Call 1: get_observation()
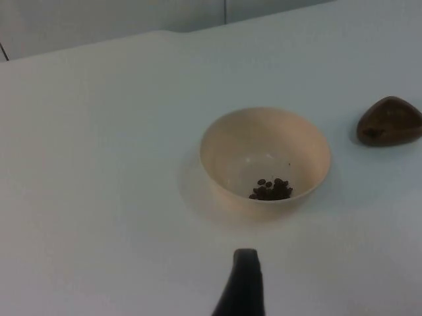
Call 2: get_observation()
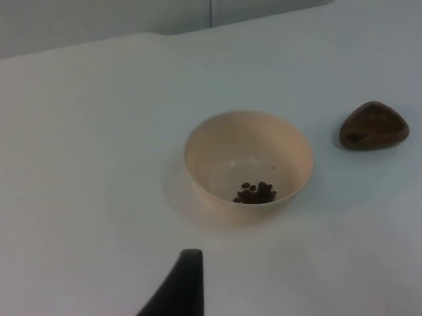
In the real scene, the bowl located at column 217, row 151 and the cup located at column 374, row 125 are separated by 8.9 inches, point to point.
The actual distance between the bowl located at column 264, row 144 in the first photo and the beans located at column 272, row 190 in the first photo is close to 2.4 inches.
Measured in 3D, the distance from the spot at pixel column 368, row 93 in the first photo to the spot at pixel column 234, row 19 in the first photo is 12.3 inches.
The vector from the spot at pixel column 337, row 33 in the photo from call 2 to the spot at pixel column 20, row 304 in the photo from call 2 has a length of 26.1 inches.
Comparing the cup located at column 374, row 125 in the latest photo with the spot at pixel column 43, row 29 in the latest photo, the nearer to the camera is the cup located at column 374, row 125 in the latest photo.
